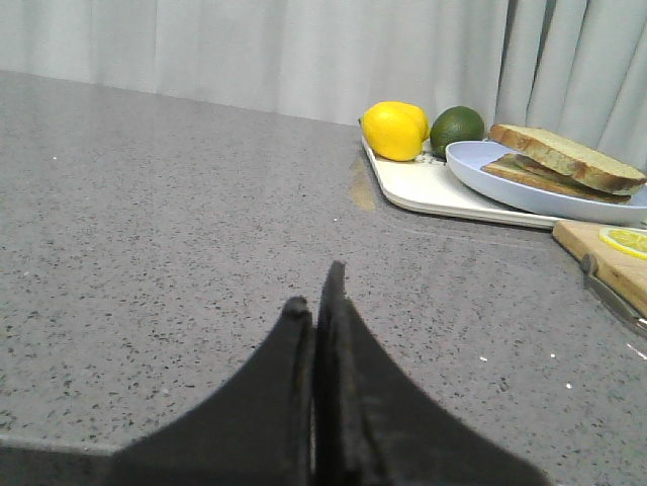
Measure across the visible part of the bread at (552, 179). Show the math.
Real span ≈ 13.3 cm
Endpoints: (496, 161), (621, 202)
Span in pixels = √((621 - 496)² + (202 - 161)²) = 132 px
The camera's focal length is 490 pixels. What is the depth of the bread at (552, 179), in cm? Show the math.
Distance from the camera = focal length × real span / span in pixels = 490 × 13.3 / 132 = 49.4 cm
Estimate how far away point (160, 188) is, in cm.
41.8
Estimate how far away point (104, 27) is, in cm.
71.3
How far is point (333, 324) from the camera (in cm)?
10.3
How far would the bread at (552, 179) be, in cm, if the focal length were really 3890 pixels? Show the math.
Distance from the camera = focal length × real span / span in pixels = 3890 × 13.3 / 132 = 391.9 cm
